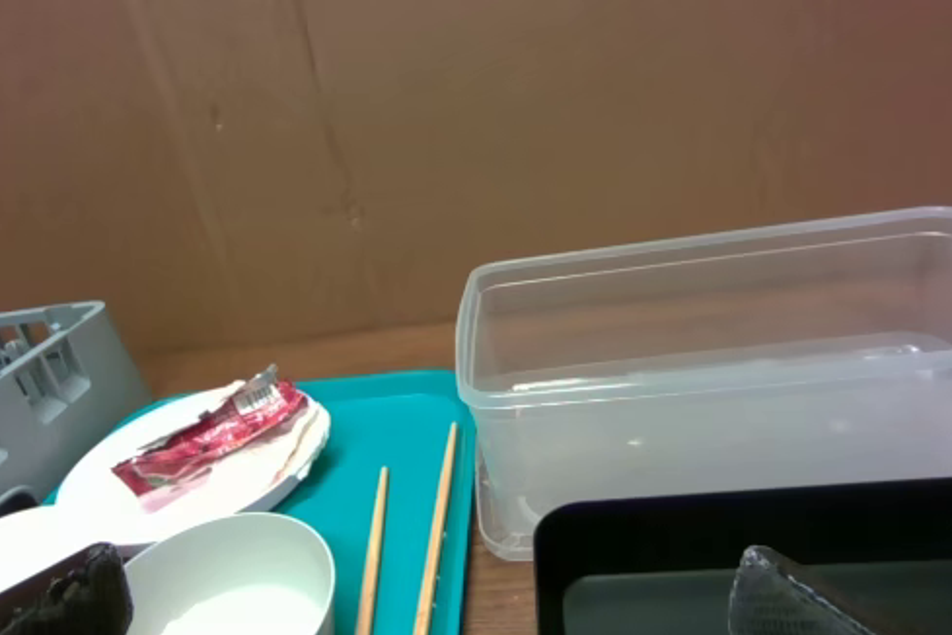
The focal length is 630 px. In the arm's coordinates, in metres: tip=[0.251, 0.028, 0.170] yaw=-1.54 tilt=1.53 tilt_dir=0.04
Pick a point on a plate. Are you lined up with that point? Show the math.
Plate: at (244, 487)
Spot straight below the gripper: below the picture
Error right in the picture: about -0.159 m
Error up in the picture: about 0.269 m
Picture right, in the arm's axes = (cos(yaw), sin(yaw)) = (cos(-1.54), sin(-1.54)) = (0.031, -1.000)
Picture up, in the arm's axes = (-sin(yaw), cos(yaw)) = (1.000, 0.031)
Move = error right * picture right + error up * picture up = -0.159 * (0.031, -1.000) + 0.269 * (1.000, 0.031) = (0.264, 0.167) m
Target = tip + move = (0.251, 0.028) + (0.264, 0.167) = (0.515, 0.195) m
Distance to move = sqrt(0.264^2 + 0.167^2) = 0.312 m
Lined up (within 0.02 m)? 0.312 >= 0.02, so no
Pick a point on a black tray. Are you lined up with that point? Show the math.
Black tray: at (931, 546)
Spot straight below the gripper: below the picture
Error right in the picture: about 0.203 m
Error up in the picture: about 0.149 m
Picture right, in the arm's axes = (cos(yaw), sin(yaw)) = (cos(-1.54), sin(-1.54)) = (0.031, -1.000)
Picture up, in the arm's axes = (-sin(yaw), cos(yaw)) = (1.000, 0.031)
Move = error right * picture right + error up * picture up = 0.203 * (0.031, -1.000) + 0.149 * (1.000, 0.031) = (0.155, -0.198) m
Target = tip + move = (0.251, 0.028) + (0.155, -0.198) = (0.406, -0.170) m
Distance to move = sqrt(0.155^2 + (-0.198)^2) = 0.251 m
Lined up (within 0.02 m)? 0.251 >= 0.02, so no
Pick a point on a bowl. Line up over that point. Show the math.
Bowl: at (230, 583)
Spot straight below the gripper: below the picture
Error right in the picture: about -0.135 m
Error up in the picture: about 0.170 m
Picture right, in the arm's axes = (cos(yaw), sin(yaw)) = (cos(-1.54), sin(-1.54)) = (0.031, -1.000)
Picture up, in the arm's axes = (-sin(yaw), cos(yaw)) = (1.000, 0.031)
Move = error right * picture right + error up * picture up = -0.135 * (0.031, -1.000) + 0.170 * (1.000, 0.031) = (0.166, 0.140) m
Target = tip + move = (0.251, 0.028) + (0.166, 0.140) = (0.417, 0.168) m
Distance to move = sqrt(0.166^2 + 0.140^2) = 0.217 m
Lined up before the move (within 0.02 m)? 0.217 >= 0.02, so no
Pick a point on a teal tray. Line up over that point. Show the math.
Teal tray: at (396, 410)
Spot straight below the gripper: below the picture
Error right in the picture: about -0.060 m
Error up in the picture: about 0.352 m
Picture right, in the arm's axes = (cos(yaw), sin(yaw)) = (cos(-1.54), sin(-1.54)) = (0.031, -1.000)
Picture up, in the arm's axes = (-sin(yaw), cos(yaw)) = (1.000, 0.031)
Move = error right * picture right + error up * picture up = -0.060 * (0.031, -1.000) + 0.352 * (1.000, 0.031) = (0.350, 0.071) m
Target = tip + move = (0.251, 0.028) + (0.350, 0.071) = (0.601, 0.099) m
Distance to move = sqrt(0.350^2 + 0.071^2) = 0.357 m
Lined up before the move (within 0.02 m)? 0.357 >= 0.02, so no
